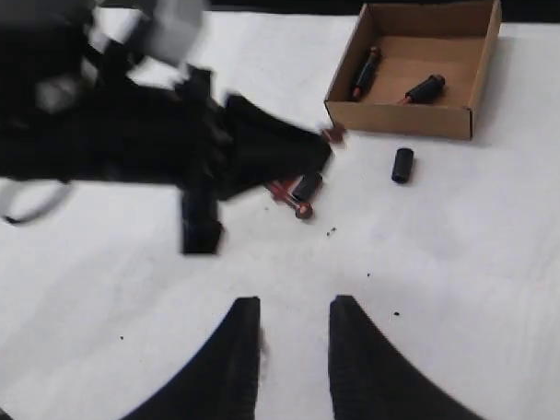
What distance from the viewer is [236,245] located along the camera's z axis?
498mm

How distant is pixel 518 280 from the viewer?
38.7 cm

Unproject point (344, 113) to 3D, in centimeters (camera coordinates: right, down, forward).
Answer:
(7.1, -10.6, 49.3)

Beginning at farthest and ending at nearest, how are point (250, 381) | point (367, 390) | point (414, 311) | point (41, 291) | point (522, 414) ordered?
point (41, 291), point (414, 311), point (522, 414), point (250, 381), point (367, 390)

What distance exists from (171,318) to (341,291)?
18.2 centimetres

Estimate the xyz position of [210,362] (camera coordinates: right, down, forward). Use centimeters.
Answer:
(-1.3, 2.8, 8.5)

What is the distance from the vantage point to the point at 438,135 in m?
0.473

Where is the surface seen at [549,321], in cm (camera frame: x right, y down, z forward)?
(21.6, 8.9, 36.5)

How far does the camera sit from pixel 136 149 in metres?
0.241

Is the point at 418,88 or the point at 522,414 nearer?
the point at 522,414

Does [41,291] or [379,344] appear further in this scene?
[41,291]

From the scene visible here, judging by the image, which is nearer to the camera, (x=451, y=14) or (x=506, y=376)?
(x=506, y=376)

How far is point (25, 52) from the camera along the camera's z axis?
20.4 centimetres

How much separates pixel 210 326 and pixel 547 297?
30.7 cm

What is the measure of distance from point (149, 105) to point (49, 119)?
4.8 centimetres

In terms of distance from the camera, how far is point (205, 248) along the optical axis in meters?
0.252

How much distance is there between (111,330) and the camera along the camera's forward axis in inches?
19.82

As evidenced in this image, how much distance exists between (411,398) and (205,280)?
43.2 centimetres

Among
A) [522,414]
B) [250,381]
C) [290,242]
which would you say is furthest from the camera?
[290,242]

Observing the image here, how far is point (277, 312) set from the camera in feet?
1.469

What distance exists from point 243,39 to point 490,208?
0.420m

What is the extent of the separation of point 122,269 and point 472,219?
0.383 m

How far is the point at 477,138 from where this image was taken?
18.11 inches
